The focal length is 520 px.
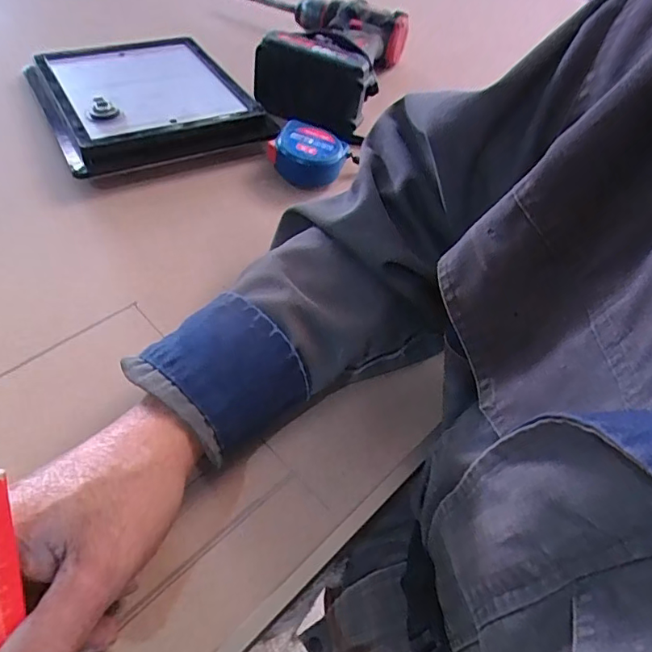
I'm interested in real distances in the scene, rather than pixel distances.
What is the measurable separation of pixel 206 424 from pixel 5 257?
240 mm

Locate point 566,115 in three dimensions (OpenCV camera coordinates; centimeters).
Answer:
(12.8, -11.2, 27.4)

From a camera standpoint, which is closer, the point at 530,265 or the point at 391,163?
the point at 530,265

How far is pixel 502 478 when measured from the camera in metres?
0.233

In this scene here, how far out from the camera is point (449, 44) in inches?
46.73

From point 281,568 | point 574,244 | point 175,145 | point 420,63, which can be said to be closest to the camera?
point 574,244

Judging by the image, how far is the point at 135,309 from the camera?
1.240 ft

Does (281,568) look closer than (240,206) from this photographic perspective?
Yes

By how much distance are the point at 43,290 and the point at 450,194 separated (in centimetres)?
29.4

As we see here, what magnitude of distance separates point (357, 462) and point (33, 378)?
0.713ft

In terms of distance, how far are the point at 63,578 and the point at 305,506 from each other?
0.139 metres

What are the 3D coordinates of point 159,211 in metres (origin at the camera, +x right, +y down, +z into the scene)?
(-0.142, -0.098, 0.438)

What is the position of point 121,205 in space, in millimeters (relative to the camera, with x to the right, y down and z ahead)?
(-174, -103, 438)

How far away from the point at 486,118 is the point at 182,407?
23.0 centimetres

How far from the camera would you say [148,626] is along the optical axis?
26.2cm

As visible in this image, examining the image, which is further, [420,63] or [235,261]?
[420,63]

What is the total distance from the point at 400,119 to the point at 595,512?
11.12 inches

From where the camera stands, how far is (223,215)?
0.451m

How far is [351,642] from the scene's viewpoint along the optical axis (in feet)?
1.463

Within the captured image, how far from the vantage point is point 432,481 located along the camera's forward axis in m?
0.318

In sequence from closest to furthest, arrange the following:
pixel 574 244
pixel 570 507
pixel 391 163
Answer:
pixel 570 507
pixel 574 244
pixel 391 163

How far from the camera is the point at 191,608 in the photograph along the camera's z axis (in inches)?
10.59

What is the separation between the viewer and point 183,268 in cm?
41.3
